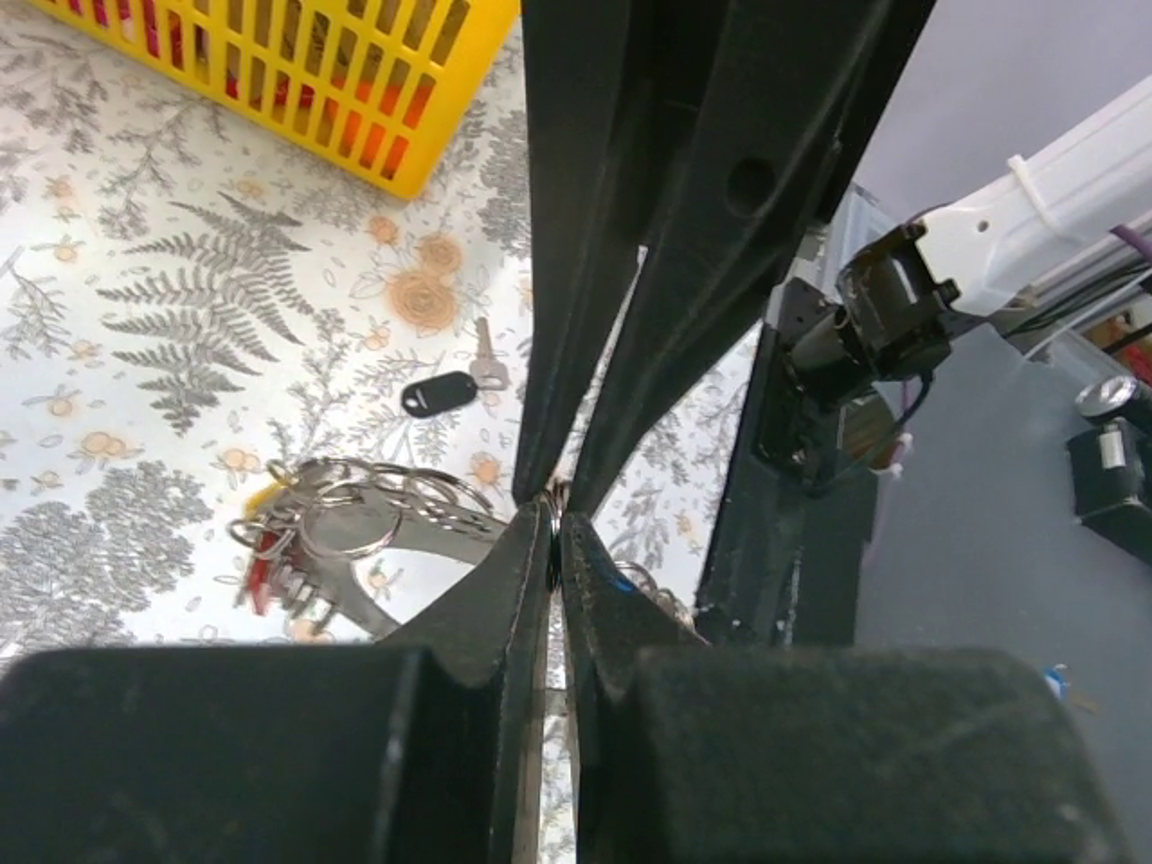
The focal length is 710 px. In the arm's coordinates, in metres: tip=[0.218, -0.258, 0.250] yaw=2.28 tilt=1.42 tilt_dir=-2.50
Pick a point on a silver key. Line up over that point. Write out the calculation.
Silver key: pixel (490, 373)
Where the gripper would land: (353, 699)
Offset right in the picture ≈ 0.053 m
Offset up in the picture ≈ 0.197 m
Picture right, in the arm's axes = (cos(yaw), sin(yaw)) = (cos(2.28), sin(2.28)) = (-0.651, 0.759)
Picture up, in the arm's axes = (-sin(yaw), cos(yaw)) = (-0.759, -0.651)
Move = offset right * picture right + offset up * picture up = 0.053 * (-0.651, 0.759) + 0.197 * (-0.759, -0.651) = (-0.184, -0.088) m
Goal = tip + move = (0.218, -0.258) + (-0.184, -0.088) = (0.034, -0.346) m
Distance to move = sqrt((-0.184)^2 + (-0.088)^2) = 0.204 m
Lined up already (within 0.02 m)? 0.204 >= 0.02, so no
